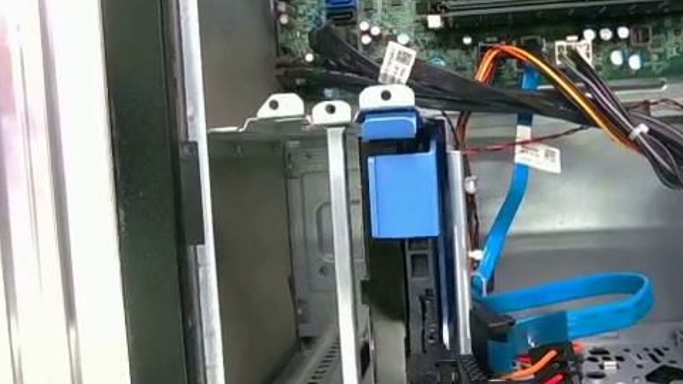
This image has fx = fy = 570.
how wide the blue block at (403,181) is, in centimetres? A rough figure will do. Somewhere near 2 cm.
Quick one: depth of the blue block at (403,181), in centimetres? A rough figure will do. It's 18 cm away.
